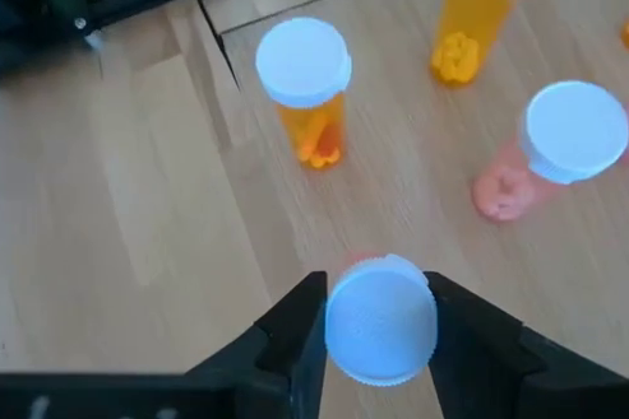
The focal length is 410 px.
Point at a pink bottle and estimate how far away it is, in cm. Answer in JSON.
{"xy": [569, 144], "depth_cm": 10.2}
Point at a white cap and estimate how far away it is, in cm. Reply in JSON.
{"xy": [303, 57], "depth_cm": 11.4}
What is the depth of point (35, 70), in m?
0.38
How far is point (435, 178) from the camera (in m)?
0.17
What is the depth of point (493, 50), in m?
0.18
